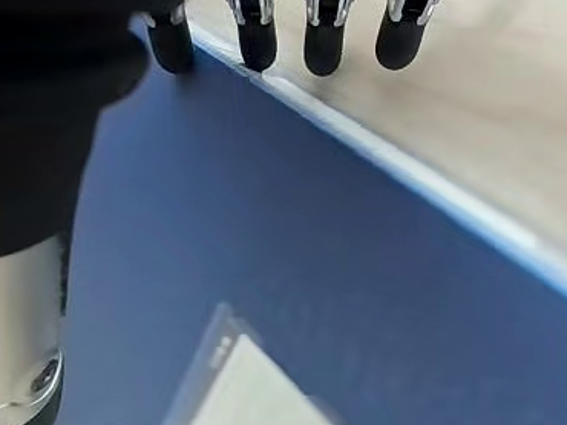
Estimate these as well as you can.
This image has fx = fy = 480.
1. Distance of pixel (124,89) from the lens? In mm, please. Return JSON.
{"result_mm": 61}
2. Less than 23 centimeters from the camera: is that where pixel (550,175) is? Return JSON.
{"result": true}
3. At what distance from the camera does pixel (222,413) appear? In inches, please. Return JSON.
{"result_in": 7.6}
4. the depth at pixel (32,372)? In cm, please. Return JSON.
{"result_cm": 7.0}
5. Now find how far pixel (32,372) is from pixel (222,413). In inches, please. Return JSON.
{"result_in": 5.4}
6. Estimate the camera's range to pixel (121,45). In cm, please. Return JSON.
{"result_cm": 5.7}
